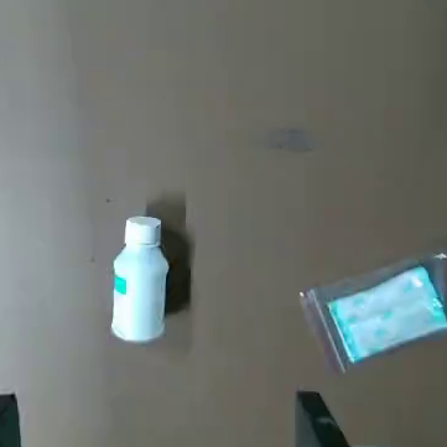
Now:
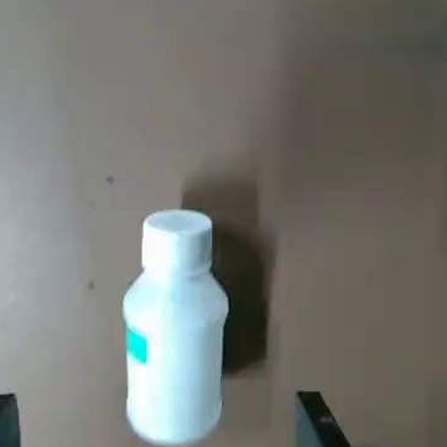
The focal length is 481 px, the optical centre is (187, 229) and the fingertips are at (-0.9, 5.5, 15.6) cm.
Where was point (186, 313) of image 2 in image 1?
[147, 267]
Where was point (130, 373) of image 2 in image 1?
[115, 302]
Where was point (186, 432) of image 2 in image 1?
[144, 334]
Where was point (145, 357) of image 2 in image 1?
[125, 291]
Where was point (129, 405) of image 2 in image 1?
[113, 322]
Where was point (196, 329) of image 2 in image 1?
[152, 277]
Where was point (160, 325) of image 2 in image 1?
[133, 273]
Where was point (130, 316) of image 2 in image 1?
[117, 269]
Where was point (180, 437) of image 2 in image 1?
[141, 337]
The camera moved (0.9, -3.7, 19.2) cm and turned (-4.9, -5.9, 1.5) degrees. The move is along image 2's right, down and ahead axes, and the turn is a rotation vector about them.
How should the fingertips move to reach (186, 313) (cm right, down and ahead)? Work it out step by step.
In image 1: (147, 267)
Lens distortion: small
Without the rotation = (147, 267) rotated by (4.9, 5.9, -1.5) degrees = (197, 226)
Shift in y = 226 - 313 = -87 px
Pixels from centre = 226 - 229 = -3 px
Depth = (focal length * move down - pixels from centre * move ahead) / shift = (481 * (-3.7) - (-3) * 19.2) / (-87) = (-1779.7 - (-57.6)) / (-87) = -1722.1 / (-87) = 19.8 cm
Right of the camera = (x - centre x) * depth / focal length = (186 - 187) * 19.8 / 481 = 0.0 cm
Down from the camera = (y - centre y) * depth / focal length = (313 - 229) * 19.8 / 481 = 3.5 cm
From the fingertips = (right, down, depth) - fingertips = (0.0, 3.5, 19.8) - (-0.9, 5.5, 15.6) = (0.9, -2.0, 4.2) cm
Would closing now pinch that exact spot? no
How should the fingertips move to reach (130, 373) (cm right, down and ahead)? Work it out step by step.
In image 1: (115, 302)
Lens distortion: small
Without the rotation = (115, 302) rotated by (4.9, 5.9, -1.5) degrees = (167, 261)
Shift in y = 261 - 373 = -112 px
Pixels from centre = 261 - 229 = 32 px
Depth = (focal length * move down - pixels from centre * move ahead) / shift = (481 * (-3.7) - 32 * 19.2) / (-112) = (-1779.7 - 614.4) / (-112) = -2394.1 / (-112) = 21.4 cm
Right of the camera = (x - centre x) * depth / focal length = (130 - 187) * 21.4 / 481 = -2.5 cm
Down from the camera = (y - centre y) * depth / focal length = (373 - 229) * 21.4 / 481 = 6.4 cm
From the fingertips = (right, down, depth) - fingertips = (-2.5, 6.4, 21.4) - (-0.9, 5.5, 15.6) = (-1.6, 0.9, 5.8) cm
Would closing now pinch that exact spot? no
